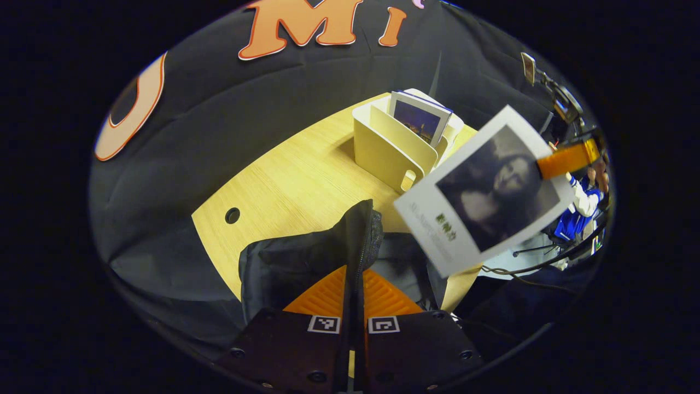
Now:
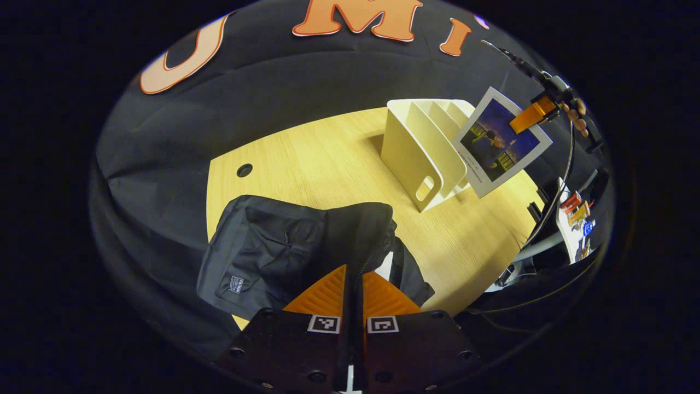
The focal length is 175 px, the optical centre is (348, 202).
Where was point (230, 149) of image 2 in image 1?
[206, 198]
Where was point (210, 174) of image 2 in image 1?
[198, 229]
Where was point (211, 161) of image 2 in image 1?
[193, 216]
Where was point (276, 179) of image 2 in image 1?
[269, 214]
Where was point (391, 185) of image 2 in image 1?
[376, 186]
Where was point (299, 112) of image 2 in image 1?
[261, 141]
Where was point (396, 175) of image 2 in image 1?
[378, 176]
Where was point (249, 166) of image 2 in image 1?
[235, 210]
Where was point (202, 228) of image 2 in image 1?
[218, 284]
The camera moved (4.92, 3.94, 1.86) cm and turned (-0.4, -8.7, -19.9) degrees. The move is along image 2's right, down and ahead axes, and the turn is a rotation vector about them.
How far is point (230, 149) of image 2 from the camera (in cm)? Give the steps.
Same point in image 1: (206, 198)
Lens distortion: too large to triangulate
Depth ≈ 47.2 cm
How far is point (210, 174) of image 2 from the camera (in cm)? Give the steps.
Same point in image 1: (198, 229)
Lens distortion: too large to triangulate
Depth ≈ 43.5 cm
